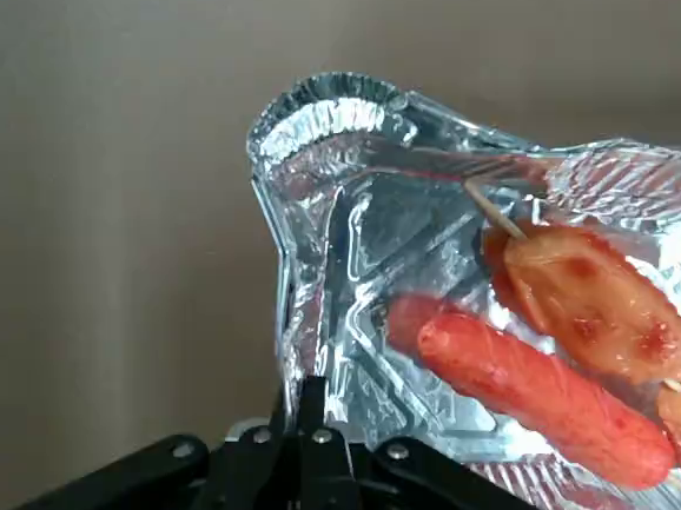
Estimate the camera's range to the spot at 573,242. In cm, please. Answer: 15.4
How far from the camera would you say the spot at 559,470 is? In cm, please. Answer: 15.5
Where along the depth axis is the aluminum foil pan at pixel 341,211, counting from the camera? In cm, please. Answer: 15.5
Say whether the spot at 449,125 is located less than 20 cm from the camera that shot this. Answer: Yes
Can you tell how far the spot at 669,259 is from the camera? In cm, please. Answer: 16.2
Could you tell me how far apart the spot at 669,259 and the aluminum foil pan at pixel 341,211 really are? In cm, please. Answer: 11.7
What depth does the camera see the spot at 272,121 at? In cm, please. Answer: 13.3
